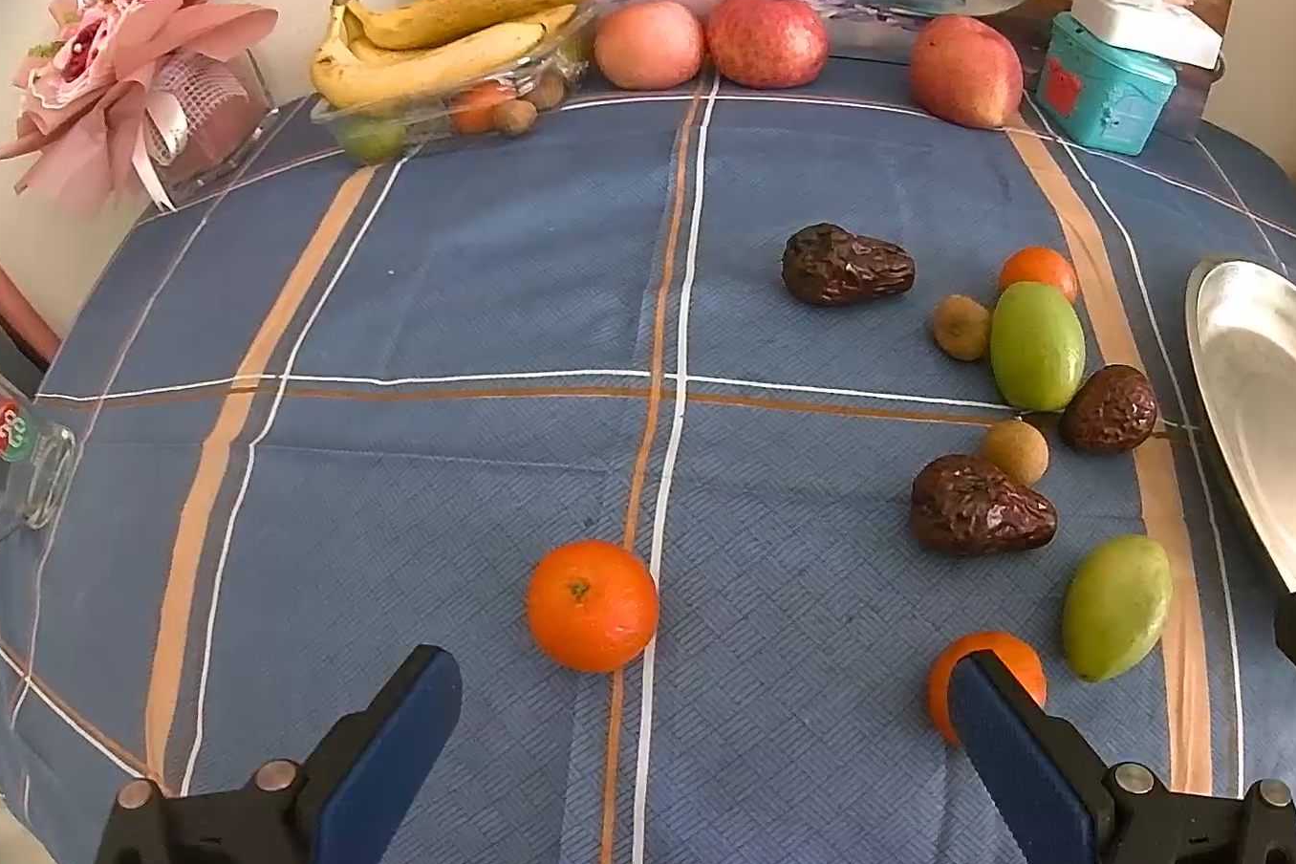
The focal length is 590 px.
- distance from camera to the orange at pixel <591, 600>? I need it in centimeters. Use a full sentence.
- Looking through the camera, the orange at pixel <591, 600> is about 15.6 centimeters away.
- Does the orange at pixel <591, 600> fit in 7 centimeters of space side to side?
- yes
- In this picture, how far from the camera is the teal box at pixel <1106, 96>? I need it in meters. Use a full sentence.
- The teal box at pixel <1106, 96> has a depth from the camera of 0.252 meters.
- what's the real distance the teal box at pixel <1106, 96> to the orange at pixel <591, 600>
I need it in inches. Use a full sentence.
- A straight line from the teal box at pixel <1106, 96> to the orange at pixel <591, 600> would be 16.5 inches long.
